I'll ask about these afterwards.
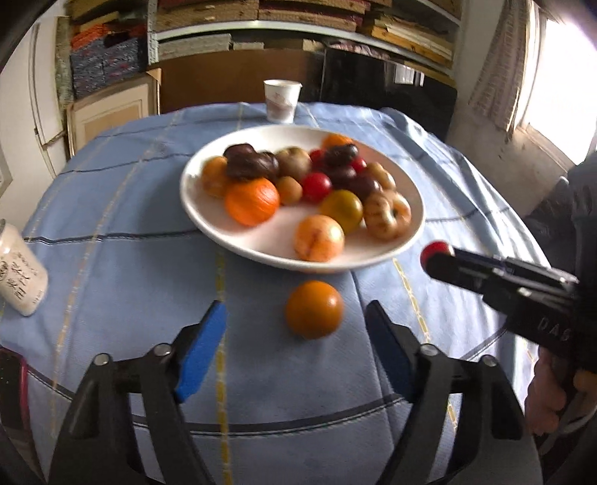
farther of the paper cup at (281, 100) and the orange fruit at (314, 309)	The paper cup
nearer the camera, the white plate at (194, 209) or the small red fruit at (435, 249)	The small red fruit
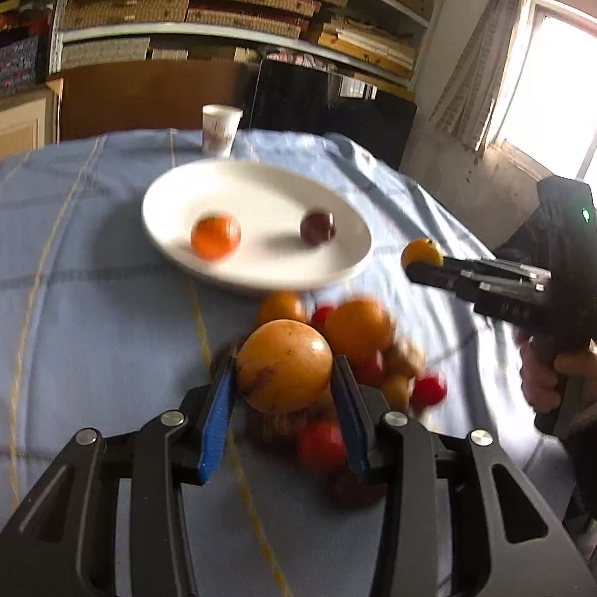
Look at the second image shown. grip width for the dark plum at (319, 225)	3.9 centimetres
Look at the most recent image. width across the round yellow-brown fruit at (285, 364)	3.9 centimetres
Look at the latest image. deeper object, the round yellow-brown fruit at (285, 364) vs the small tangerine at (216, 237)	The small tangerine
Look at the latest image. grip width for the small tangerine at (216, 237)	4.8 centimetres
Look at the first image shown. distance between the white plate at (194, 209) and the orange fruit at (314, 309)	12.3 centimetres
